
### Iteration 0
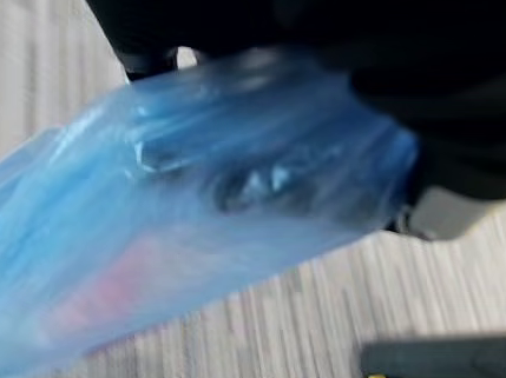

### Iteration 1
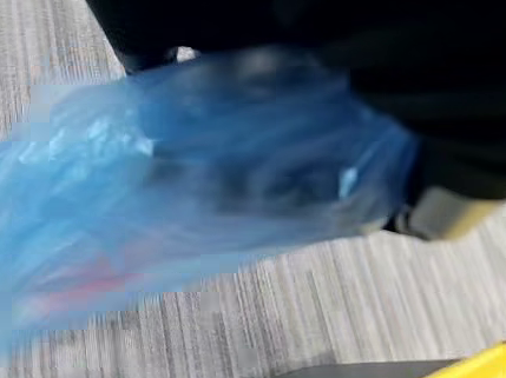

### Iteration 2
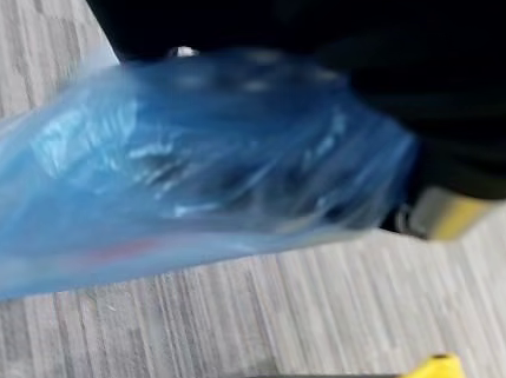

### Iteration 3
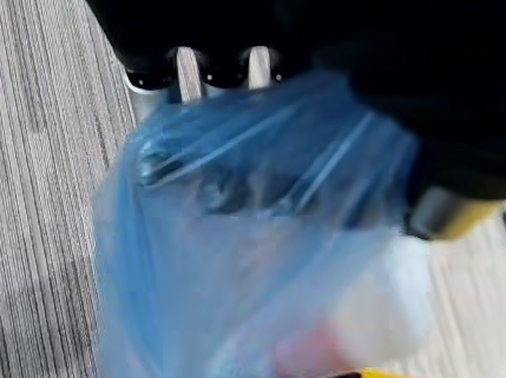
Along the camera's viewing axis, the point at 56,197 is 0.601m out.
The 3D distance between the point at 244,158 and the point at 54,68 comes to 0.664m.
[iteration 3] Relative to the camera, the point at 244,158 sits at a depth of 0.119m.
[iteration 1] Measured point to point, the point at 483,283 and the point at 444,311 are 0.325m apart.
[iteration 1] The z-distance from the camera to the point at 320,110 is 0.106m.
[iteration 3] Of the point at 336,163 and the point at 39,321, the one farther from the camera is the point at 39,321.
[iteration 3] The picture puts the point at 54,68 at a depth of 0.666m.
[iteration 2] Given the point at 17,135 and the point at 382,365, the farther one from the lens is the point at 382,365.
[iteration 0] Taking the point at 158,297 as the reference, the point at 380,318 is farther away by 0.851m.
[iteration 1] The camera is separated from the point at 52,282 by 0.112m.
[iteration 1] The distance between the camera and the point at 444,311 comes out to 1.125m.
